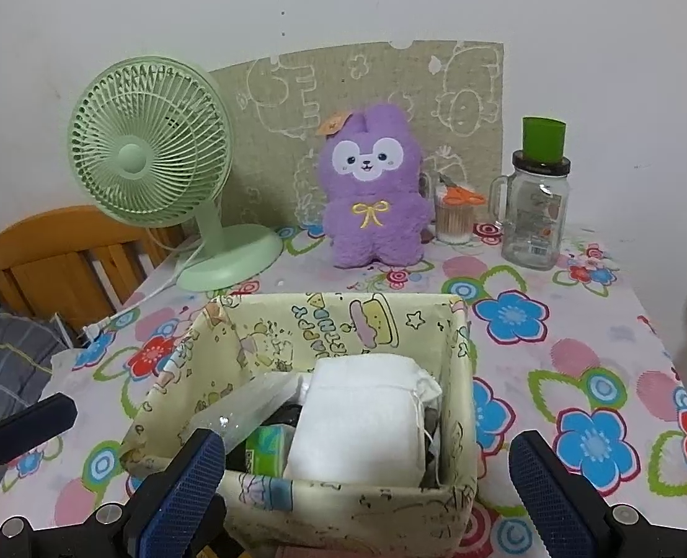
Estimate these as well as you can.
Range to the spot at (286, 129), in cm? Leave out the unit. Answer: 55.4
how far the spot at (531, 175) from the spot at (56, 270)
Give it in cm. Leave out the unit. Answer: 101.2
What depth does the camera see the spot at (327, 92) at, in cm? Leave out the unit. Answer: 51.3
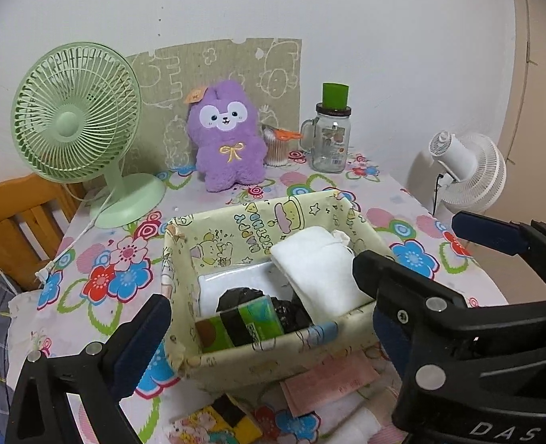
Range to the spot at (335, 417), in cm? Leave out the unit. Answer: 17.0
how far the spot at (335, 417) from the spot at (234, 258)
Give it in cm. Leave out the unit. Answer: 20.6
What depth does the camera see the spot at (298, 328) at, in cm? Leave out the unit. Answer: 21.4
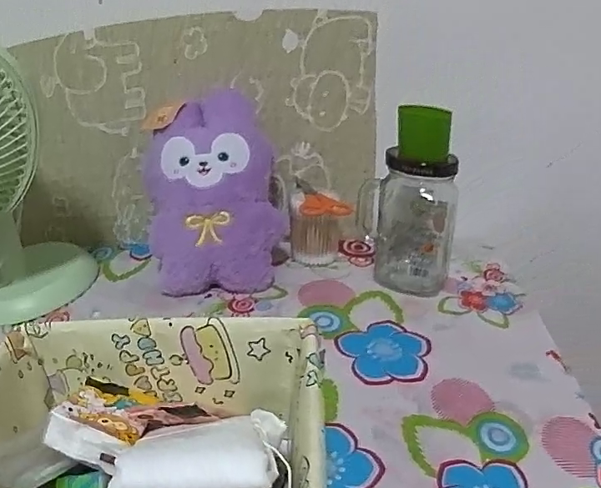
Range to the spot at (554, 189), in cm? Leave out the unit. Answer: 62.3
how far the spot at (554, 189) from the spot at (265, 134)
Give it in cm. Leave out the unit. Answer: 37.6
What depth does the camera see the spot at (249, 359) at, in cm? Leave out the unit. Answer: 30.6
